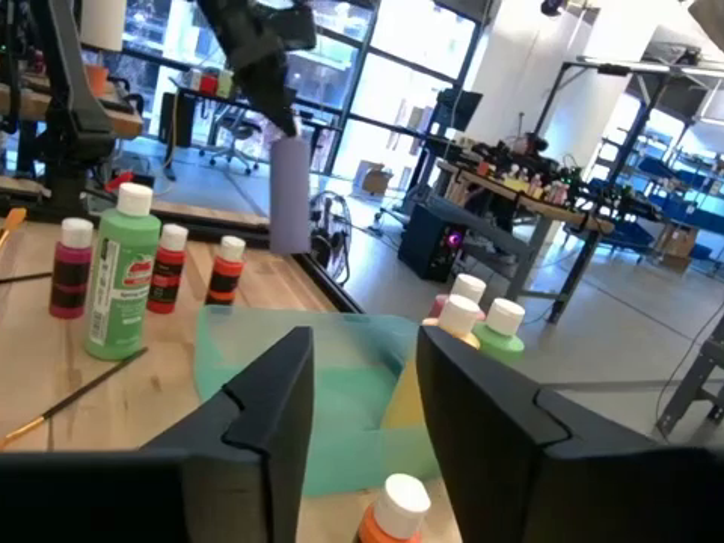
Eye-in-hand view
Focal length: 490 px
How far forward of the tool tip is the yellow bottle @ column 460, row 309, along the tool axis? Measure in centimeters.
25.0
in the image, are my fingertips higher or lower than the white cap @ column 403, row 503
higher
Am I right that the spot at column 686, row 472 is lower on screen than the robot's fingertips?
yes
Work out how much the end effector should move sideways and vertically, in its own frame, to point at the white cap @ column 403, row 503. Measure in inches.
right 1.1, down 6.1
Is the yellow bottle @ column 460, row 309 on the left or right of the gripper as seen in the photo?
right
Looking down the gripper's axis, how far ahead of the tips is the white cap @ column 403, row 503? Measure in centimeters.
10.4
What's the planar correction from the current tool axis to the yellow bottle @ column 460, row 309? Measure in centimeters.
right 9.1, down 11.0
